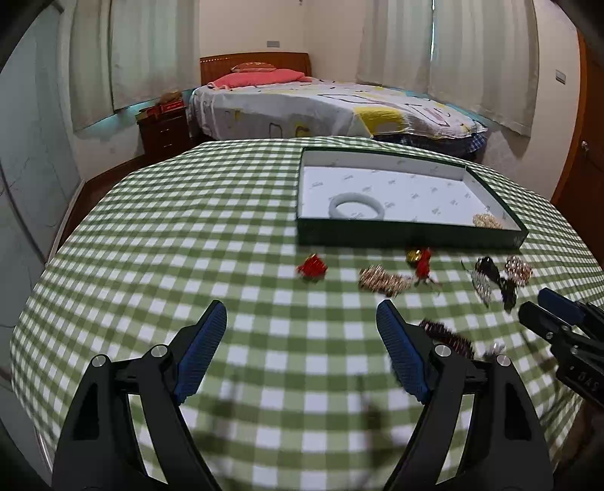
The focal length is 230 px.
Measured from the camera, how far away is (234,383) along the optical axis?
13.6cm

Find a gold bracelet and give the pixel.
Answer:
(383, 280)

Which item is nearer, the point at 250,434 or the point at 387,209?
the point at 250,434

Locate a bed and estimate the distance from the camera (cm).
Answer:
(332, 105), 60.4 cm

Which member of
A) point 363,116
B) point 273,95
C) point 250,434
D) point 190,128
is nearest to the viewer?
point 250,434

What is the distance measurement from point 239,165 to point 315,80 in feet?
7.864

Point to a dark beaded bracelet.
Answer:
(447, 334)

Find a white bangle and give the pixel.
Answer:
[356,206]

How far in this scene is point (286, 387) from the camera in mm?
136

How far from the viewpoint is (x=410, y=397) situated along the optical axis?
125 millimetres

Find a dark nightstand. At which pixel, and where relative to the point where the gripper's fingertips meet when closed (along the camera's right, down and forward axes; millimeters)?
(164, 128), offset (-1210, -1047, 1470)

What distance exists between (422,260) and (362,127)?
19.57 inches

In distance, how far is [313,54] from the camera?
219.8 centimetres

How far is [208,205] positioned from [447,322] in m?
0.315

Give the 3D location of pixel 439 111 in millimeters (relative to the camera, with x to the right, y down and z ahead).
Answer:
(814, -784, 1046)

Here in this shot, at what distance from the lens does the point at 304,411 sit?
0.123 meters

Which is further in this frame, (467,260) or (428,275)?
(467,260)

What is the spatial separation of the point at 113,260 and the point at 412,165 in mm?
496

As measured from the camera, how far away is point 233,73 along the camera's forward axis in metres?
1.865

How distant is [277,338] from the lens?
165 millimetres

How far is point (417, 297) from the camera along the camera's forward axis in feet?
0.625

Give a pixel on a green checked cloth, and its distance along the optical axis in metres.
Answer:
(227, 245), 0.242 metres

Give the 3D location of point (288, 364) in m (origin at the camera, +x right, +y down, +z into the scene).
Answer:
(-0.010, 0.085, 0.149)
